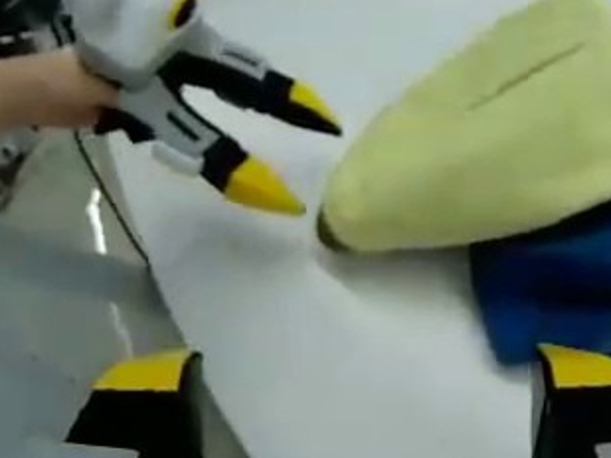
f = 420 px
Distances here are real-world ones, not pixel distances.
How far is the spot at pixel (556,2) located from the spot at pixel (540,271)? Answer: About 0.150 m.
Tell me how far into the scene the spot at pixel (556,2) sits, measured from the camera. Answer: About 0.175 m.
For this image, determine the depth of the spot at pixel (558,12). Answer: About 0.169 m.
How far do you reckon the spot at pixel (558,12) is from the spot at pixel (471,6)? Answer: About 0.238 m.
Which of the spot at pixel (540,271) and the spot at pixel (68,121) is the camera farther from? Answer: The spot at pixel (68,121).
Verify: the spot at pixel (604,381) has smaller depth from the camera than the spot at pixel (451,95). Answer: Yes.
